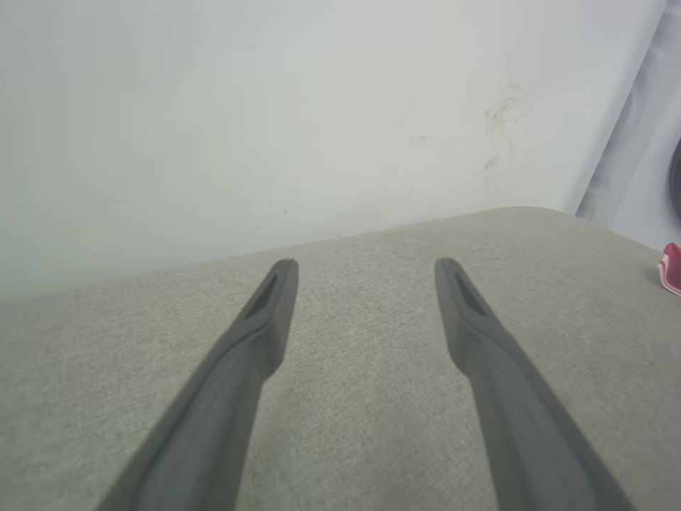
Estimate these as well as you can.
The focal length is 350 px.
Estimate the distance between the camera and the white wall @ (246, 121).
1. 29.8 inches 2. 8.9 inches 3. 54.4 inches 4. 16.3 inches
4.

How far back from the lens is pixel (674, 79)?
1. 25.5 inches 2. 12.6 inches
1.

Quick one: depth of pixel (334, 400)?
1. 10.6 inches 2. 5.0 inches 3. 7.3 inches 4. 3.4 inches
3.

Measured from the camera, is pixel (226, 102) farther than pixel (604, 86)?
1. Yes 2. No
2.

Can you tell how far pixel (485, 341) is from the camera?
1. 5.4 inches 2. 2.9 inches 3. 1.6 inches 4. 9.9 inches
2.

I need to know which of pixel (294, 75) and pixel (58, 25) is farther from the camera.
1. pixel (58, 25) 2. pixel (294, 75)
2.

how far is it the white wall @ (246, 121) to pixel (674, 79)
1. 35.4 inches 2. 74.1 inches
1.

